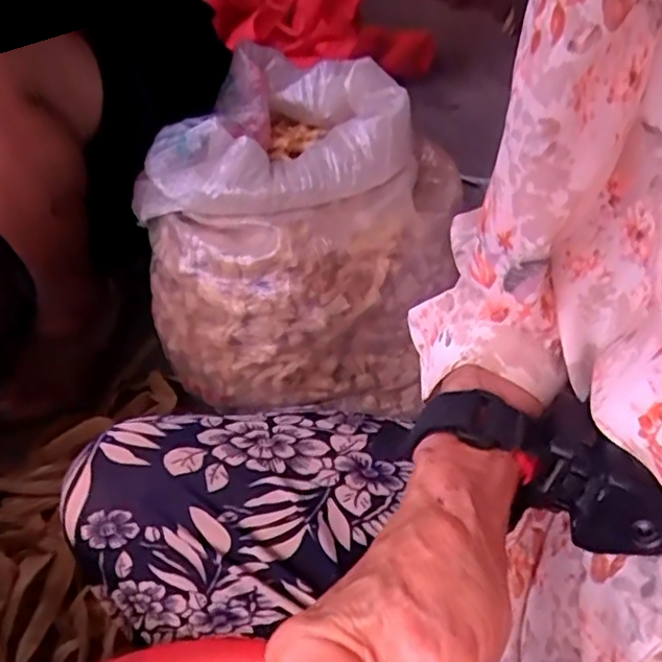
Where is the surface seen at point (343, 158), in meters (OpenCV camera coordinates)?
(0.012, -0.178, 0.660)

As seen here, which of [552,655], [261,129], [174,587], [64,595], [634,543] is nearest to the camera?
[634,543]

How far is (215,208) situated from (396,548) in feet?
1.686

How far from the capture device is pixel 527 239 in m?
0.243

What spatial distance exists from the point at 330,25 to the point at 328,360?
138.8cm

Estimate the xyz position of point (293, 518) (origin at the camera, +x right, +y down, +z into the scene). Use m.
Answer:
(-0.020, 0.100, 0.340)

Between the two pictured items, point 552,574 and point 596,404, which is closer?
point 596,404

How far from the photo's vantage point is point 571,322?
27.9cm

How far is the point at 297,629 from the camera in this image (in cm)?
18.9

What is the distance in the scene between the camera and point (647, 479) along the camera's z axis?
0.224m

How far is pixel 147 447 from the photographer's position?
1.173 feet

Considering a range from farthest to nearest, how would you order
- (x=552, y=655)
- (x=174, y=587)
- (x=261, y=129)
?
(x=261, y=129), (x=174, y=587), (x=552, y=655)

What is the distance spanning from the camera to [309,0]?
1718 millimetres

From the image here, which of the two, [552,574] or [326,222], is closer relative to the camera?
[552,574]

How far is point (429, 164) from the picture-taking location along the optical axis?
0.767 m

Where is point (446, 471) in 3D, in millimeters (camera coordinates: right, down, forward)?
(42, 51, 231)

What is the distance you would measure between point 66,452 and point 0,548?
0.517 feet

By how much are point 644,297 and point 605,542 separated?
9.8 centimetres

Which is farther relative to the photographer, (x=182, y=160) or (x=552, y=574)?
(x=182, y=160)

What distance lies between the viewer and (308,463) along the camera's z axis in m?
0.350

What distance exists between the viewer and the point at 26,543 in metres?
0.629

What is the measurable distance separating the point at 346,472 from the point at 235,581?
0.263 feet

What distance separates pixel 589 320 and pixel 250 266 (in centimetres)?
40.4
